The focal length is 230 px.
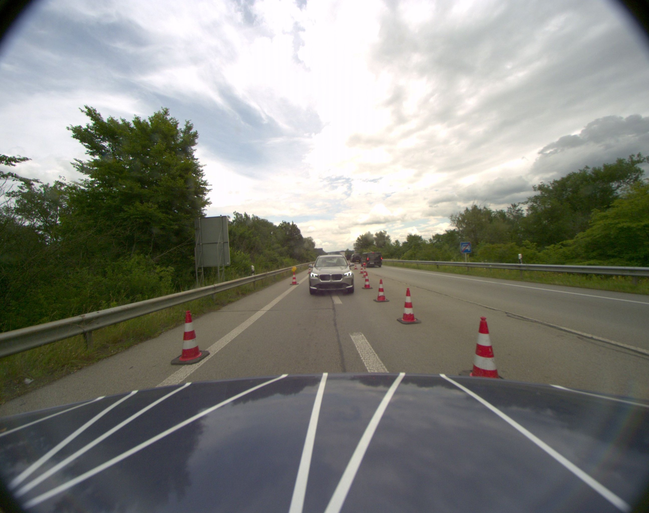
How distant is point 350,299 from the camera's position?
28.5 ft

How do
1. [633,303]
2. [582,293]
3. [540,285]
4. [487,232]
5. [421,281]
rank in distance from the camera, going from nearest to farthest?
[633,303]
[582,293]
[540,285]
[421,281]
[487,232]

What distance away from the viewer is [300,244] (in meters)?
45.8

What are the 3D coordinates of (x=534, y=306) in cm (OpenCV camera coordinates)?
(603, 139, 659)

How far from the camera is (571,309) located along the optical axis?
241 inches

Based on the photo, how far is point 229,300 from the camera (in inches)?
356

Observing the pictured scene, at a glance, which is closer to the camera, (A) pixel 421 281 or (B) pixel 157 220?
(B) pixel 157 220

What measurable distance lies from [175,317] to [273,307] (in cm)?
281

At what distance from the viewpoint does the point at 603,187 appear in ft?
153

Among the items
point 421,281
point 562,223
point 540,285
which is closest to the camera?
point 540,285

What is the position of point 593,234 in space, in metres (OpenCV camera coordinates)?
(14.26, -1.31, 12.15)

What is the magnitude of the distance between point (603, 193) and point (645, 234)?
57.1 metres

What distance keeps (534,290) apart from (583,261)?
257 inches

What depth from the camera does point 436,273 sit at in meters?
17.4

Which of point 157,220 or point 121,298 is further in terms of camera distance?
point 157,220

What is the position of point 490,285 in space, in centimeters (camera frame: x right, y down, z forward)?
(787, 125, 1091)

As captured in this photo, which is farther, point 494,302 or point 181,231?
point 181,231

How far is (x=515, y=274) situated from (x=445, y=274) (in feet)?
13.3

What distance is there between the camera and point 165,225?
9.94 metres

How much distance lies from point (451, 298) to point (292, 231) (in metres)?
39.0

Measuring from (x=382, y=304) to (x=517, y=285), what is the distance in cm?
746

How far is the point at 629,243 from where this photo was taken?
12.8 meters

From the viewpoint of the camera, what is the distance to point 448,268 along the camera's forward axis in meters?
20.2
